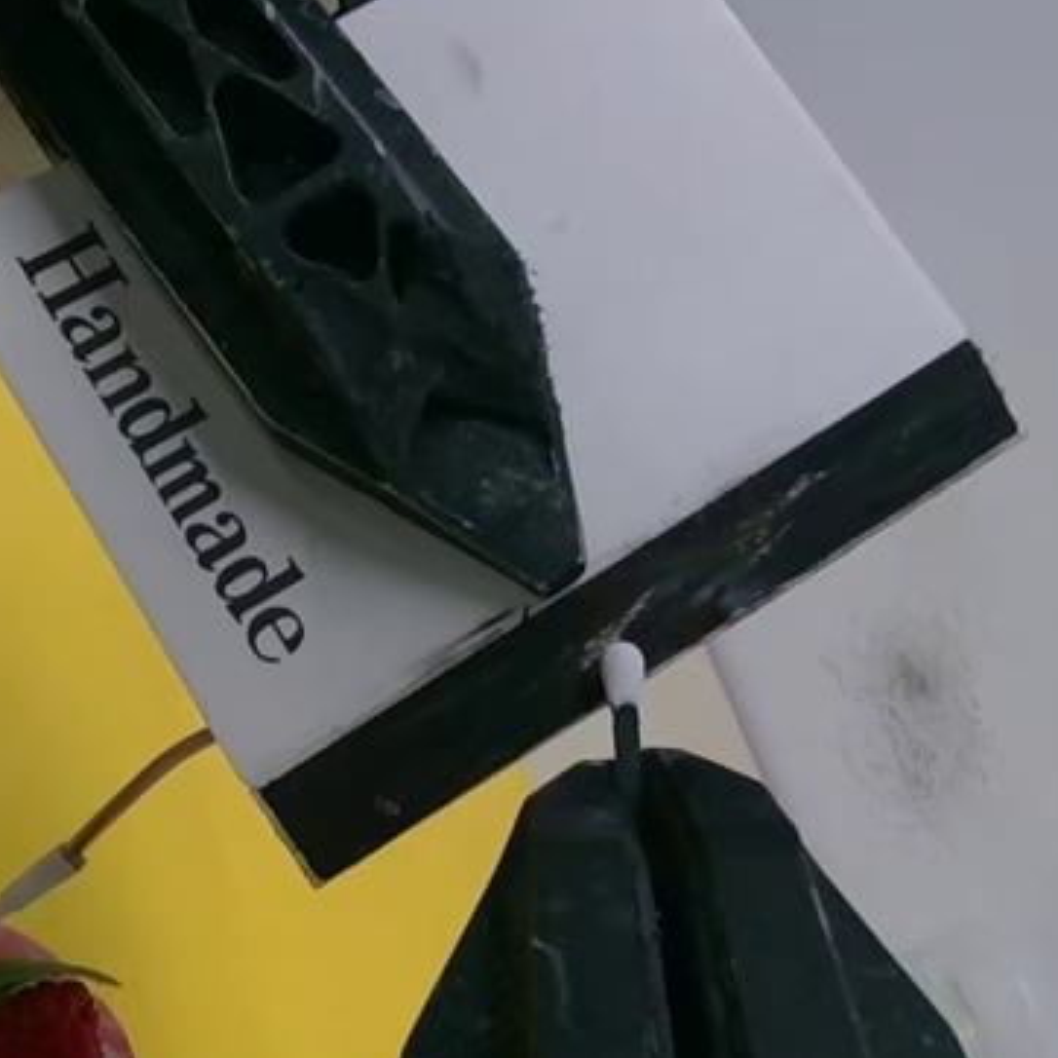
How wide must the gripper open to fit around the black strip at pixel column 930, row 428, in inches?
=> ~0.4 in
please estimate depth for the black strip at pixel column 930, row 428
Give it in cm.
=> ~11.7 cm
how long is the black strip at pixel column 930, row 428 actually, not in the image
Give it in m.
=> ~0.085 m
